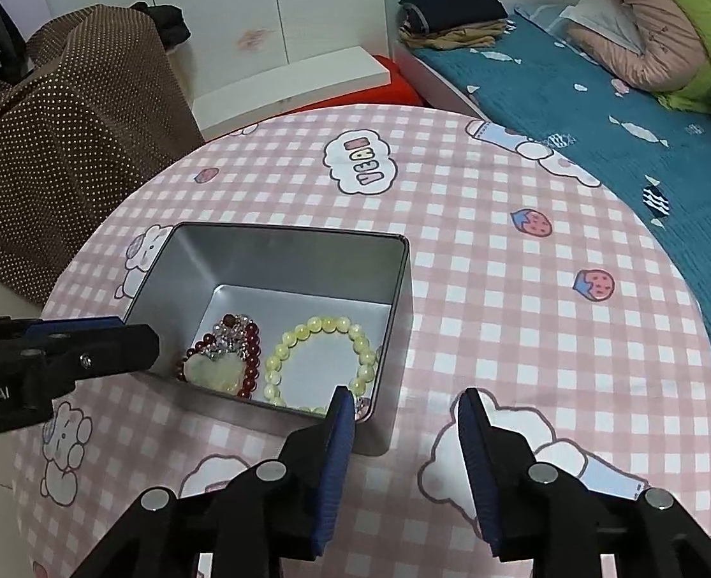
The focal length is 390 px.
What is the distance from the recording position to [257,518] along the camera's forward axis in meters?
0.065

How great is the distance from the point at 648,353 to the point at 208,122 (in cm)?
120.3

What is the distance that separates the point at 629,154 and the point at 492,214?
711 mm

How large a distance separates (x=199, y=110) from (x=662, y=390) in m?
1.355

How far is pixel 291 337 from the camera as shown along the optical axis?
0.771 feet

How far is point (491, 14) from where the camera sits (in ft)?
3.244

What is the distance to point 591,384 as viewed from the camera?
0.194 m

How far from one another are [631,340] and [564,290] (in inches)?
2.24

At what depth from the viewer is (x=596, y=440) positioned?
0.175 m

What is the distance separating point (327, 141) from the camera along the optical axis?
35.9cm

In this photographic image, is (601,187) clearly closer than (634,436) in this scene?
No

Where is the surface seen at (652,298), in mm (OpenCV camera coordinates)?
(203, 5, 215)

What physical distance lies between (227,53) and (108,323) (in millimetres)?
1328

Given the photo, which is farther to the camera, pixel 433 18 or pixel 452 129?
pixel 433 18

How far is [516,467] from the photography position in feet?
0.257

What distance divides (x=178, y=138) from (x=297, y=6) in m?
0.659

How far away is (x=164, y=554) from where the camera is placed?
0.054m

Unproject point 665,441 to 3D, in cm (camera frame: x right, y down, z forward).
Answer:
(17.6, 8.8, 16.2)

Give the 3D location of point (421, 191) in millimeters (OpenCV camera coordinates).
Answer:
(51, -77, 301)

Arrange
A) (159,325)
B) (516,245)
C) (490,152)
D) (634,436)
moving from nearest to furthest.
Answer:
(634,436), (159,325), (516,245), (490,152)

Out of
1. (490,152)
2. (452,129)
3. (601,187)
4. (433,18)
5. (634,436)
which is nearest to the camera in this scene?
(634,436)

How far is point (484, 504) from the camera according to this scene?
0.077 m

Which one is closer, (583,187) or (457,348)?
(457,348)
